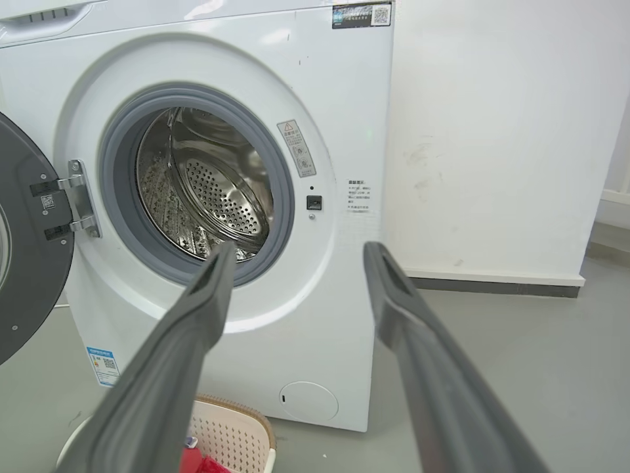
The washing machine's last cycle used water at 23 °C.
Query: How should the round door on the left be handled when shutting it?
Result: Swing it gently on its hinge.
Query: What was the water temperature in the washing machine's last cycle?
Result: 23 °C
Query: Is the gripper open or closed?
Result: The gripper is open.
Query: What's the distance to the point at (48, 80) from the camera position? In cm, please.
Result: Approx. 45.3 centimetres.
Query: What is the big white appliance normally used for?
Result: It is used for washing clothes.
